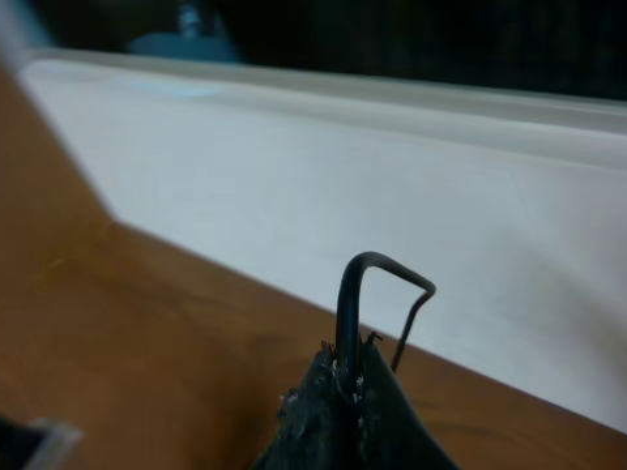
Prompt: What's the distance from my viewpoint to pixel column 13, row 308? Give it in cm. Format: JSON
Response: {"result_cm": 84.9}

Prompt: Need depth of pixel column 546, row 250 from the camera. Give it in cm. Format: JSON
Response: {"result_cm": 37.2}

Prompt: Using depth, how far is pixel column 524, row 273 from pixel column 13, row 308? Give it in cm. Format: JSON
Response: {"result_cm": 91.1}

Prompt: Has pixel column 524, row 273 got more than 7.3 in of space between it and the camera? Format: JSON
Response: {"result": true}

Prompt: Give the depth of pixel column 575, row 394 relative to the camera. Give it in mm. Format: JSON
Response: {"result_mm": 482}

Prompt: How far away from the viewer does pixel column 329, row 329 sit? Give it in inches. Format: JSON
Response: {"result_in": 26.2}

